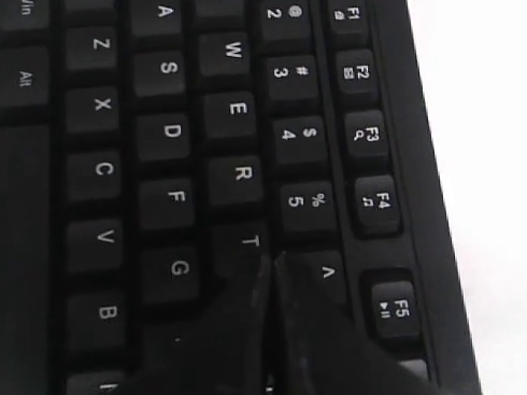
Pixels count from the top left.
the keyboard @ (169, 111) distance (gripper tips): 7 centimetres
